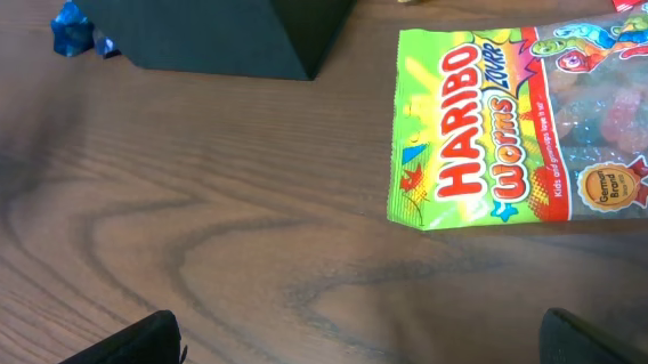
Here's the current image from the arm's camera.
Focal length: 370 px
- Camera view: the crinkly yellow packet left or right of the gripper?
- right
